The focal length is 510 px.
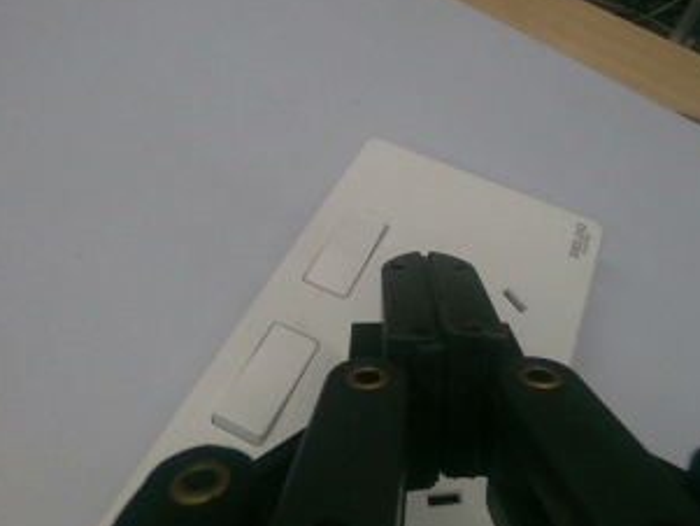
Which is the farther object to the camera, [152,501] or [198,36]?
[198,36]

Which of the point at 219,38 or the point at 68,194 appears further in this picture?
the point at 219,38

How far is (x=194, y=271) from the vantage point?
0.175 metres

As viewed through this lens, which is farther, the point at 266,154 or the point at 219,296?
the point at 266,154

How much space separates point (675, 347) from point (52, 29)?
0.299 m

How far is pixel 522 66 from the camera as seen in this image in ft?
0.837

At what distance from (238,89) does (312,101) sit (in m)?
0.034

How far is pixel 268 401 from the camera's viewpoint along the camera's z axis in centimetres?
12.4

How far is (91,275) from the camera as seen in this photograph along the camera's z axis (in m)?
0.171

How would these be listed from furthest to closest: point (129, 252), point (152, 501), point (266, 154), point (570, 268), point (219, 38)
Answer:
point (219, 38) → point (266, 154) → point (129, 252) → point (570, 268) → point (152, 501)

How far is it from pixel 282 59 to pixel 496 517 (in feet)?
0.729

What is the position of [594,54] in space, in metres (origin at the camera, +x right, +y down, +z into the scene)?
(0.138, -0.117, 0.278)

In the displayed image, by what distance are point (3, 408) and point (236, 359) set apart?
0.072m

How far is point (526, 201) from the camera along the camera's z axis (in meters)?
0.167

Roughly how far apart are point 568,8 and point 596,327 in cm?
22.6

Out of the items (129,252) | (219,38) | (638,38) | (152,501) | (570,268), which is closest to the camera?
(152,501)

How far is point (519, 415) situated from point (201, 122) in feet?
0.624

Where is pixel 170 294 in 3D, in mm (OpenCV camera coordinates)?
(-59, 10, 169)

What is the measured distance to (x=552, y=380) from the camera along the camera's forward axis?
0.231 ft

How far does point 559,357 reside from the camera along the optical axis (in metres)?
0.136

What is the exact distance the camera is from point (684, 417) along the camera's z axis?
15.7 cm

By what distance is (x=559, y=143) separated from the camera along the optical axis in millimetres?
225

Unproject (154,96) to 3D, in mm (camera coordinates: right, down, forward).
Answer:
(-85, -72, 222)
